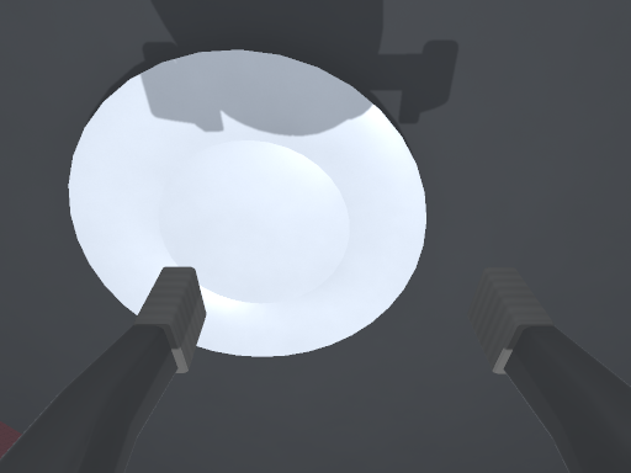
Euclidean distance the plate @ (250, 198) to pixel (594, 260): 0.240 m
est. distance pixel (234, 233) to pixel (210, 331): 0.084 m
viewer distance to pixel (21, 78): 0.180 m
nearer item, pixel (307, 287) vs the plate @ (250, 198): the plate @ (250, 198)
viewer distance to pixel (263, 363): 0.301 m
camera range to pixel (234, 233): 0.227 m
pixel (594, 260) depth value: 0.250 m
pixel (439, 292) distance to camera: 0.262 m
